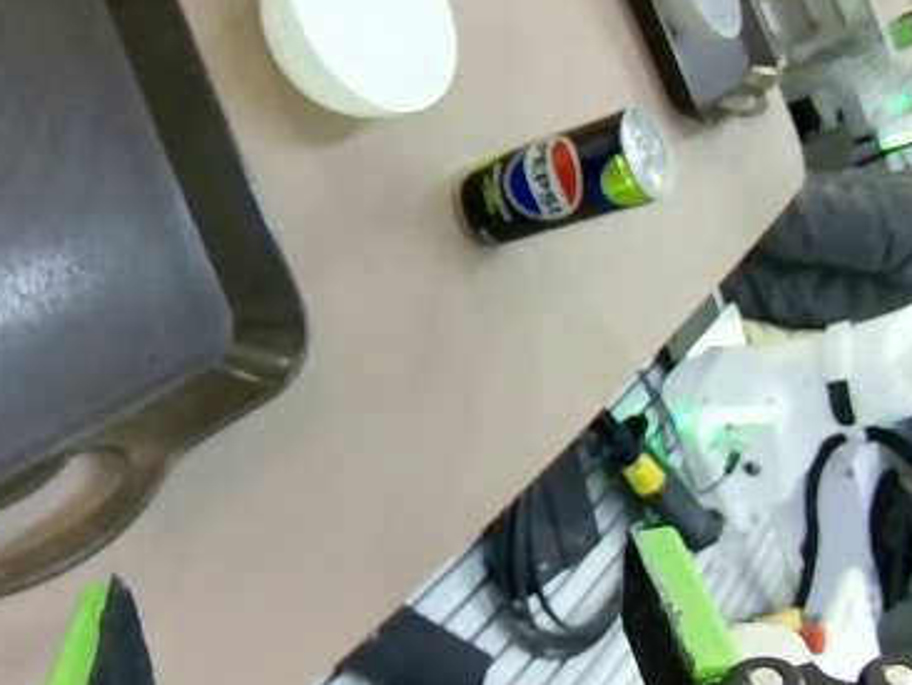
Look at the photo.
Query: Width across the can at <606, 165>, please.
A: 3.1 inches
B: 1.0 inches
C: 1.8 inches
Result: C: 1.8 inches
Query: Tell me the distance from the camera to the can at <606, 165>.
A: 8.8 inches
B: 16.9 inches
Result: B: 16.9 inches
